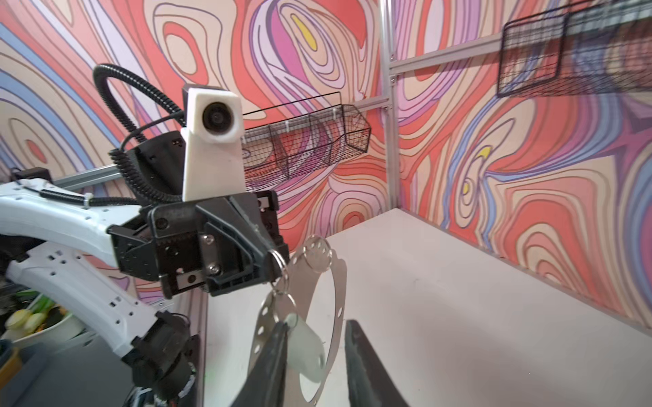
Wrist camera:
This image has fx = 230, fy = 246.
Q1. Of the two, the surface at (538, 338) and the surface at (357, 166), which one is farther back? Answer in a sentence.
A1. Between the surface at (538, 338) and the surface at (357, 166), the more distant from the lens is the surface at (357, 166).

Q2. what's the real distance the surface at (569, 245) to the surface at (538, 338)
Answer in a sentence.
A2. The distance separating the surface at (569, 245) and the surface at (538, 338) is roughly 0.202 meters.

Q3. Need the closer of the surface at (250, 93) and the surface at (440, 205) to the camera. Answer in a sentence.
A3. Between the surface at (250, 93) and the surface at (440, 205), the one that comes first in depth is the surface at (250, 93).

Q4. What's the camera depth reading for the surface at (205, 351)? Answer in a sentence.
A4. The camera sees the surface at (205, 351) at a depth of 0.500 meters.

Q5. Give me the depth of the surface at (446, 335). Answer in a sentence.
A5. The surface at (446, 335) sits 0.430 meters from the camera.

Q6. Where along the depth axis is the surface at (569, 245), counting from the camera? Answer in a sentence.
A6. Relative to the camera, the surface at (569, 245) sits at a depth of 0.462 meters.

